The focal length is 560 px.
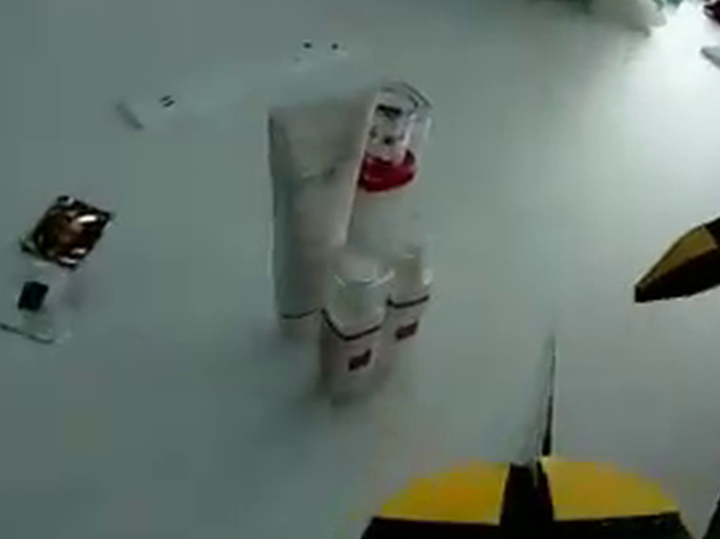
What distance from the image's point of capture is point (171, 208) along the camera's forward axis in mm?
437

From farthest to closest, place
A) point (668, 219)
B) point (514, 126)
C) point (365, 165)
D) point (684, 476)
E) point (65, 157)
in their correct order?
1. point (514, 126)
2. point (668, 219)
3. point (65, 157)
4. point (684, 476)
5. point (365, 165)

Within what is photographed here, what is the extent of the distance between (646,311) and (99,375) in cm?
42.9

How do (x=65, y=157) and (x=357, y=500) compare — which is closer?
(x=357, y=500)

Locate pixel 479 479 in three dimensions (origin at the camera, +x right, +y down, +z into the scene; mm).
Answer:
(22, 43, 106)

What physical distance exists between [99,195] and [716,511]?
54.2 cm

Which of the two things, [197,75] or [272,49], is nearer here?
[197,75]

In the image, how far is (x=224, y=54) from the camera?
599 mm

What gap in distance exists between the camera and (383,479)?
0.323 meters

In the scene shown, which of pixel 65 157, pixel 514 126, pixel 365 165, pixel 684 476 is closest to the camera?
pixel 365 165

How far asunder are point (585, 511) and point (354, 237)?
26.0cm

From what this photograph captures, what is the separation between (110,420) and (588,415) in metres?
0.319

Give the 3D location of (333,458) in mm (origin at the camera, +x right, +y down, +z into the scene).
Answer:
(-20, 113, 328)

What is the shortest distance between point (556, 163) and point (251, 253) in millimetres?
335

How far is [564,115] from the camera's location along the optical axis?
629mm

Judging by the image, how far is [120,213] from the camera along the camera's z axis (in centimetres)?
42.5

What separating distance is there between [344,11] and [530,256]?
462 mm

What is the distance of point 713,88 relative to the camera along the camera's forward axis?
0.804m

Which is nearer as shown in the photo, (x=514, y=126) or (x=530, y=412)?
(x=530, y=412)

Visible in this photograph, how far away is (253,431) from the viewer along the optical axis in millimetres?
331

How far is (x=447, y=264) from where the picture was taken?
1.454 ft

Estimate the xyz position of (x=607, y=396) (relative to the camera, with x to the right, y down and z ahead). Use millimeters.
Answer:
(176, 98, 376)

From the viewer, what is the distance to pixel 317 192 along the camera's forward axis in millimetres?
280
